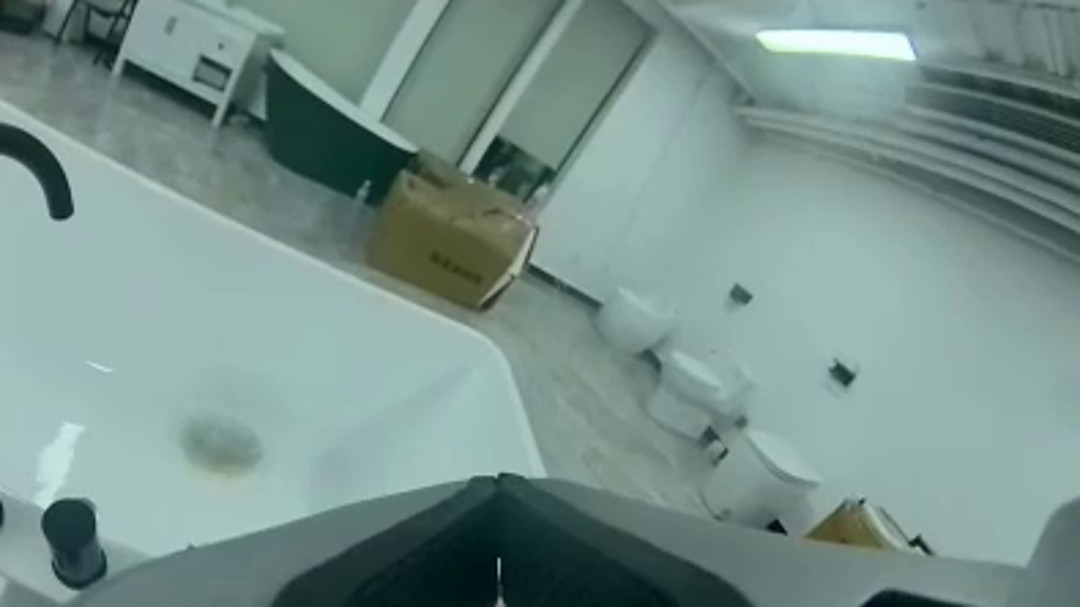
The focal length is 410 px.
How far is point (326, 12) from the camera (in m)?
2.893
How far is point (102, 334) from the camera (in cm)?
71.1
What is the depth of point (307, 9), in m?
2.854
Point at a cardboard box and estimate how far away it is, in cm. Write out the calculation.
Position in the image: (455, 236)
Opposite edges: (384, 202), (521, 271)
Apparent size = sqrt((521 - 384)^2 + (271 - 202)^2) = 153 px
Physical size ≈ 85.7 cm
Distance = focal length * physical size / apparent size = 410 * 85.7 / 153 = 229.7 cm
